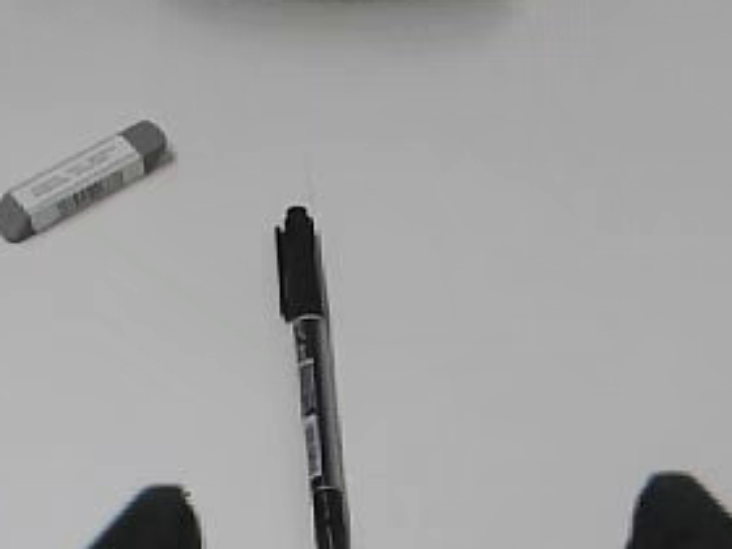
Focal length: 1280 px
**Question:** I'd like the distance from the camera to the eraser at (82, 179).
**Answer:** ~450 millimeters

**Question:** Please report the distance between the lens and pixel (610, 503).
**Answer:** ~377 millimeters

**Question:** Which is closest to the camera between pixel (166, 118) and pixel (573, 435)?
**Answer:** pixel (573, 435)

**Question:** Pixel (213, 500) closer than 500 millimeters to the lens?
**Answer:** yes

